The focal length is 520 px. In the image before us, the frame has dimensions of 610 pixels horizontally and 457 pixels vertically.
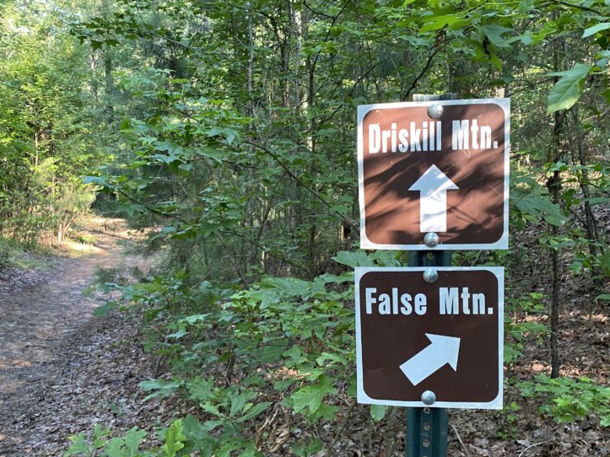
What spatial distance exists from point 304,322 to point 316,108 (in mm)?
2586

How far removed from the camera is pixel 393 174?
1560 millimetres

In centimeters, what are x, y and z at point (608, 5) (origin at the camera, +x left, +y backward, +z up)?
(-103, -181, 76)

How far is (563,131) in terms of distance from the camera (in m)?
4.80

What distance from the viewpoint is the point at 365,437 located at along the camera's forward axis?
4.96 m

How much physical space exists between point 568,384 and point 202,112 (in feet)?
8.20

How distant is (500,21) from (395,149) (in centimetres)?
91

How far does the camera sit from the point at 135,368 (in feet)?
31.0

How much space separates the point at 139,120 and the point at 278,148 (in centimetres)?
133

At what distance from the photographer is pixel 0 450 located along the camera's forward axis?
21.7ft

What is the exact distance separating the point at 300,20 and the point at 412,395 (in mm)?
7849

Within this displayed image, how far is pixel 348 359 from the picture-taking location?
2.44 metres

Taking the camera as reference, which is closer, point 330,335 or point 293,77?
point 330,335

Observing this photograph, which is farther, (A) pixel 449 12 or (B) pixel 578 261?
(B) pixel 578 261

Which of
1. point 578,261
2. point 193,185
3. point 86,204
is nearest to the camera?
point 578,261

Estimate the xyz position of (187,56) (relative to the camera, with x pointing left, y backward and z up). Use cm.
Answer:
(154, -680, 225)

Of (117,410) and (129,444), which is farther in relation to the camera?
(117,410)

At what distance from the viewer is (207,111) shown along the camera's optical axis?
10.00 feet

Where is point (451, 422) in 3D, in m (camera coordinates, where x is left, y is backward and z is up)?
(-1.36, -4.80, -1.80)

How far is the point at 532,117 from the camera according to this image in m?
5.80

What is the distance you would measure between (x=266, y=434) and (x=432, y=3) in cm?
353

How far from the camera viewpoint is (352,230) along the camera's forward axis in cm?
395

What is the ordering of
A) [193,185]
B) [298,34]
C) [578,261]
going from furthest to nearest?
[193,185] → [298,34] → [578,261]
